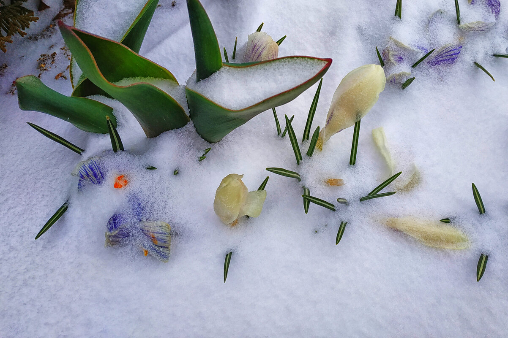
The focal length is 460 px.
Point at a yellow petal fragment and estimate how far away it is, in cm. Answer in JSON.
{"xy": [352, 100], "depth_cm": 27.3}
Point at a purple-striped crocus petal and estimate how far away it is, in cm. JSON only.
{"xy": [156, 239], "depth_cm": 27.6}
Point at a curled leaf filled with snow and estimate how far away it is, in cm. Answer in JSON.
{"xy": [248, 92], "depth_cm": 24.8}
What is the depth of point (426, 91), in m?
0.34
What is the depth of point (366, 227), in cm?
29.6
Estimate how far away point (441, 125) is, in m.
0.33
